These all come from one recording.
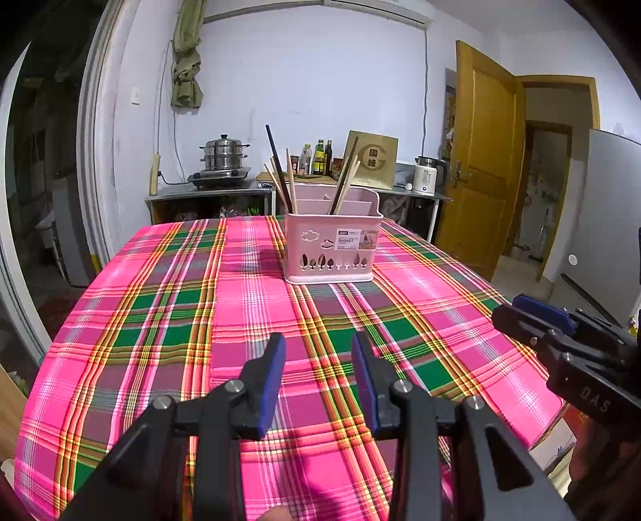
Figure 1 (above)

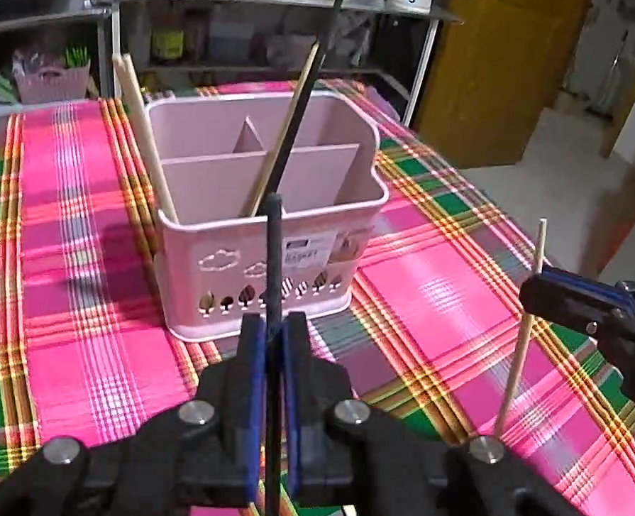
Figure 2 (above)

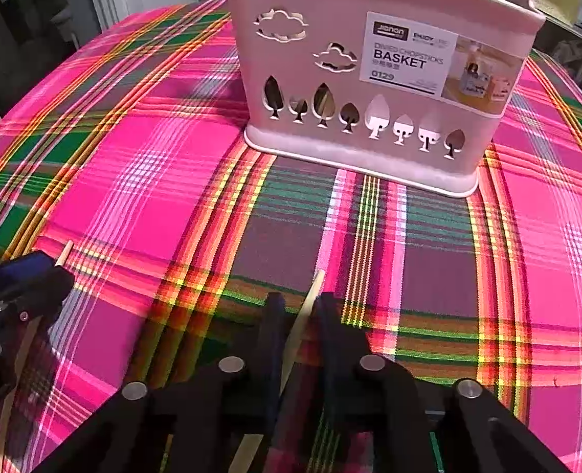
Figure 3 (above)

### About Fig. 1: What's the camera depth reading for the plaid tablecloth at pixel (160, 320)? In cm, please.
Estimated at 27.1 cm.

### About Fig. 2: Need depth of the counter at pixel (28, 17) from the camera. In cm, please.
Approximately 77.7 cm.

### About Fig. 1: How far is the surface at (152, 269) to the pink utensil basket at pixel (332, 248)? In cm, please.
roughly 32.9 cm

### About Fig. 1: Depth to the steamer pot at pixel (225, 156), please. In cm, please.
123.1 cm or so.

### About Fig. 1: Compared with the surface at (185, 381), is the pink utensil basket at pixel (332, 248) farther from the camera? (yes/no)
Yes.

